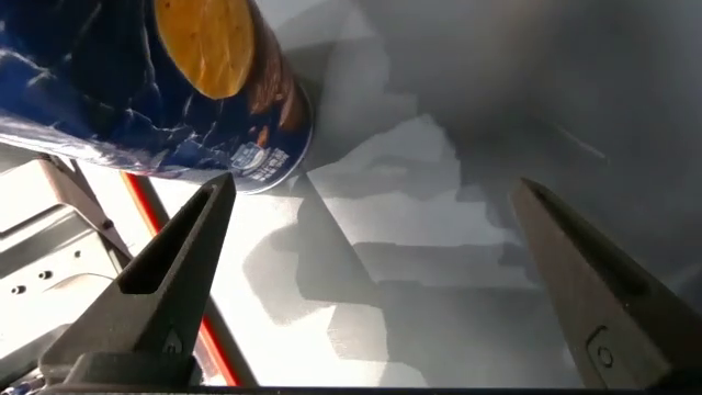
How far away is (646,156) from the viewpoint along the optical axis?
161 mm

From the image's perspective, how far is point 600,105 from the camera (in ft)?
0.545

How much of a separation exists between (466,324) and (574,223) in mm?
87

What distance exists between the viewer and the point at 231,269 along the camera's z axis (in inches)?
7.10

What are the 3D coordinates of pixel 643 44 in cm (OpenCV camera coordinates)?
(13.9, -7.2, 16.9)

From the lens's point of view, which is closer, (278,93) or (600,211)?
(278,93)

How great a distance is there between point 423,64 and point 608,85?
0.086 meters

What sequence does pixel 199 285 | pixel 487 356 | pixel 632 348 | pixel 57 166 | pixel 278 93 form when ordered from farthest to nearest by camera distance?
pixel 57 166 > pixel 487 356 > pixel 278 93 > pixel 199 285 > pixel 632 348

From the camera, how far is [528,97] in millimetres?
169

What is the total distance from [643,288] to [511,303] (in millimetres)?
90

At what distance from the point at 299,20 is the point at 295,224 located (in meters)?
0.107

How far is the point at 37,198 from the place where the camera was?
0.338 m

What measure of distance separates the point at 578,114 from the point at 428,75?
72mm

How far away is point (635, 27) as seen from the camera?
169 mm

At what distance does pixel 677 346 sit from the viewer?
0.064m

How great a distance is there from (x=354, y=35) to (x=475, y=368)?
169 mm

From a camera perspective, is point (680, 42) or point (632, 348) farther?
point (680, 42)

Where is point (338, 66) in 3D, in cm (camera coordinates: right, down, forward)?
(-0.6, -6.6, 18.2)

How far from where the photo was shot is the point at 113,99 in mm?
65

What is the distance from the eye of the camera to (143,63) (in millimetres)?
68

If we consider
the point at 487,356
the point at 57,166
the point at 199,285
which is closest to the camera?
the point at 199,285

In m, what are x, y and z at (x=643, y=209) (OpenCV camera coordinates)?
(0.131, 0.006, 0.159)
